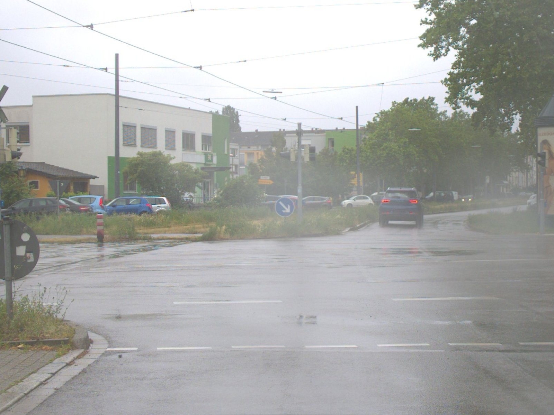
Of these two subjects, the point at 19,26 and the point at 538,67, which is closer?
the point at 19,26

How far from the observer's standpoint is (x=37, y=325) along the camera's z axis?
36.6 ft

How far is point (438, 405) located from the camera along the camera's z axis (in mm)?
8427

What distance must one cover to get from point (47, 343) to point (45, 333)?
0.56 feet

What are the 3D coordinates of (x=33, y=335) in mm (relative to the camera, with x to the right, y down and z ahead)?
(-2288, 1194, 11145)

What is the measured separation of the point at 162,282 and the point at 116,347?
24.0 ft

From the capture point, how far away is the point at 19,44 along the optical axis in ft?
31.2

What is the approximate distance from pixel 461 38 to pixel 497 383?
42084mm

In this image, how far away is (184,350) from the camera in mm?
10926

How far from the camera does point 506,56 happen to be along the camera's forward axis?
50034mm

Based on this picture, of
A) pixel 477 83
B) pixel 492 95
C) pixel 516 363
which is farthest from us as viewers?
pixel 492 95

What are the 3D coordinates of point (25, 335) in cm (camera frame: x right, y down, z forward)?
(-237, 120, 1116)

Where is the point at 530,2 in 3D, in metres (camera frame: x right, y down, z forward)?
(10.42, -8.37, 48.77)

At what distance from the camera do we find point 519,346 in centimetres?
1151

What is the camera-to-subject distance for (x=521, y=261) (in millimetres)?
22604

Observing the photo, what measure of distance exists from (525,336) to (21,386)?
5521mm

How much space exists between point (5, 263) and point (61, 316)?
35.3 inches

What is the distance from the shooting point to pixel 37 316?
1176 cm

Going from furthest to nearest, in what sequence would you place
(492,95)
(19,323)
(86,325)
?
(492,95)
(86,325)
(19,323)

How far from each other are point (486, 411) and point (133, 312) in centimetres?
694

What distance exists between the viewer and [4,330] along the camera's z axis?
11.3 m

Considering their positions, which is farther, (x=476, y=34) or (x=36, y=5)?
(x=476, y=34)

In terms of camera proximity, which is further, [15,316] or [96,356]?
[15,316]
